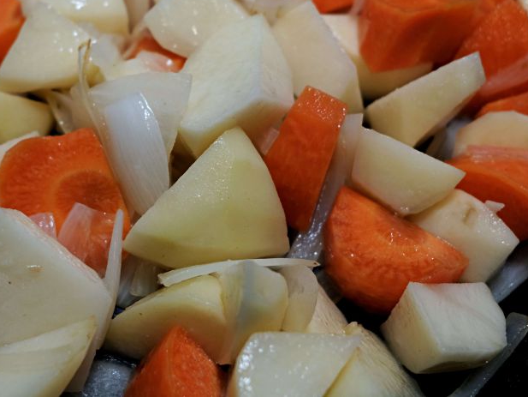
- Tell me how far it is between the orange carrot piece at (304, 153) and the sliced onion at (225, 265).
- Roughly 3.1 cm.
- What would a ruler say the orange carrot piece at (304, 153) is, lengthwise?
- around 3.0 cm
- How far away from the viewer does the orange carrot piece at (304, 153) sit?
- Depth: 21.6 cm.
